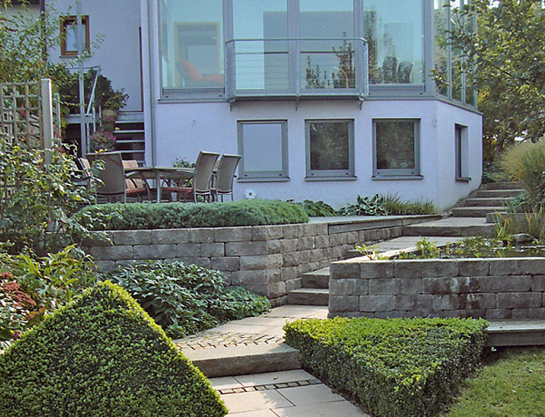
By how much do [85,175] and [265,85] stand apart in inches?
252

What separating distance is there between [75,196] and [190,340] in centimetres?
192

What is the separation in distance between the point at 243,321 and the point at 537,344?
2661mm

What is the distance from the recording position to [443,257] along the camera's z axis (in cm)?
642

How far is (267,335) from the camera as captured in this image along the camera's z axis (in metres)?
5.61

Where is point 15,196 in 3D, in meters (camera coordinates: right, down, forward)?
(-2.51, -0.12, 6.38)

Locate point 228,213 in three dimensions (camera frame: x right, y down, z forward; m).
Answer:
(-0.49, 0.05, 7.21)

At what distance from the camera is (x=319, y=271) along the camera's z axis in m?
7.96

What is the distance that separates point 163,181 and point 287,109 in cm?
360

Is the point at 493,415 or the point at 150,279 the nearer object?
the point at 493,415

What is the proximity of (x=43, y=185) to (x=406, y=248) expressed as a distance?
4155 millimetres

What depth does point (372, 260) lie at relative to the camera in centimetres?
564

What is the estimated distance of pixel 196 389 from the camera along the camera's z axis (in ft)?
12.4

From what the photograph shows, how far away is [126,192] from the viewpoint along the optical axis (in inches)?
362

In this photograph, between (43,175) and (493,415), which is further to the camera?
(43,175)

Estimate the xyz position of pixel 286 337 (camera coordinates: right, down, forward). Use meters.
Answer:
(0.12, 1.05, 5.27)

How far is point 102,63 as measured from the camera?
15.6m

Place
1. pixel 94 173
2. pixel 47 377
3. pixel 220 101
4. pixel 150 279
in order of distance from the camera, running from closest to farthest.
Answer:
pixel 47 377 < pixel 150 279 < pixel 94 173 < pixel 220 101

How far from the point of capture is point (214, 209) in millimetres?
7246

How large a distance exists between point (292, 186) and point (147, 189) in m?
4.67

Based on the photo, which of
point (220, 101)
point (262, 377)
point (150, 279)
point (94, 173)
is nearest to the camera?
point (262, 377)

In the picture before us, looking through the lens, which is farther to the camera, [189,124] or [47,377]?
[189,124]

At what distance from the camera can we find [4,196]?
659 cm
